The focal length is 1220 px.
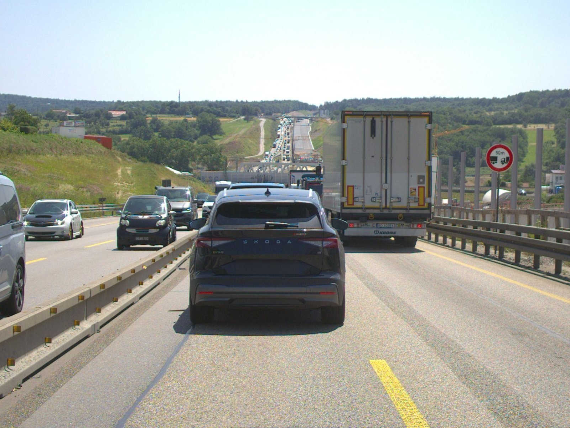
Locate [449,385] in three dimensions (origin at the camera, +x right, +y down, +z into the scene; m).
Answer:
(1.33, 1.38, 9.90)

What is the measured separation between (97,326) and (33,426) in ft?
16.4

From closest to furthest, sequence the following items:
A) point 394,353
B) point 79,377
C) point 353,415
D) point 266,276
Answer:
point 353,415 < point 79,377 < point 394,353 < point 266,276

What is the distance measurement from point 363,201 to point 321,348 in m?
22.3

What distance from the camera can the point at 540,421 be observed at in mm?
8288

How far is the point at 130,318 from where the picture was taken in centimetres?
1502

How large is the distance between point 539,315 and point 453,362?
4.97m

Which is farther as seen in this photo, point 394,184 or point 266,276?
point 394,184

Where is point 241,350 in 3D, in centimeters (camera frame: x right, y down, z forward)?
(-43, 133, 1203)

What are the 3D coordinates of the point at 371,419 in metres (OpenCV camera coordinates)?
(0.59, 1.39, 8.31)

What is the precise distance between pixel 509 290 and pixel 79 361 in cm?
1061

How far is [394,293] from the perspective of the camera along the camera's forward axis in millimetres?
19496

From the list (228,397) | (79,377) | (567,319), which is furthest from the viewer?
(567,319)

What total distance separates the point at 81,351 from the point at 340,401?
11.8 ft

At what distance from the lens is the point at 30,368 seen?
32.0ft

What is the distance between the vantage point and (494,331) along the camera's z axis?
14.0 metres

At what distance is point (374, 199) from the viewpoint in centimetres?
3451

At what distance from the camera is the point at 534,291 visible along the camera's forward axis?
20.2m

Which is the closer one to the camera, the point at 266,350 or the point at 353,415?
the point at 353,415

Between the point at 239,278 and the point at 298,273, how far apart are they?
2.15 ft

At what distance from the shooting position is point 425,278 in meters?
22.9

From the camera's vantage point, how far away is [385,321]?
15.0 metres

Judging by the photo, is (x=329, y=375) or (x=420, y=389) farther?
(x=329, y=375)
